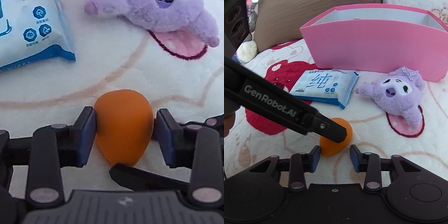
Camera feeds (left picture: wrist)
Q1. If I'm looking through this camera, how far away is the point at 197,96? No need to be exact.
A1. 0.22 meters.

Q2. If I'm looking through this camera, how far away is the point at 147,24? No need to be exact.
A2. 0.20 meters.

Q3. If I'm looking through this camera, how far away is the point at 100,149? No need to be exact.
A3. 0.17 meters.

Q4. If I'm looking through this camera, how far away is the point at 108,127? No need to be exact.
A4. 0.15 meters.

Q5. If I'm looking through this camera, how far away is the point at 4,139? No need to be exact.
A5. 0.10 meters.

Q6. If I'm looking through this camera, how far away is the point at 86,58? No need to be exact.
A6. 0.19 meters.

